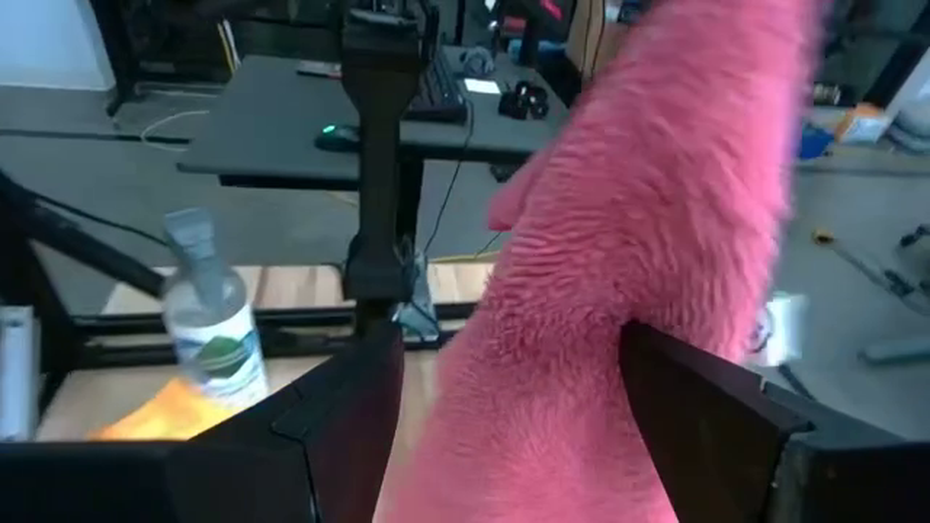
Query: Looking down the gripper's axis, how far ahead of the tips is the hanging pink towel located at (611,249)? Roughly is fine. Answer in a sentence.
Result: The gripper's remaining advance to be level with the hanging pink towel located at (611,249) is 1 cm.
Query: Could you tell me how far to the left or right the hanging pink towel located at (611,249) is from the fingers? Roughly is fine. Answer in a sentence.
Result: The lateral move that lines the hand up with the hanging pink towel located at (611,249) is 2 cm right.
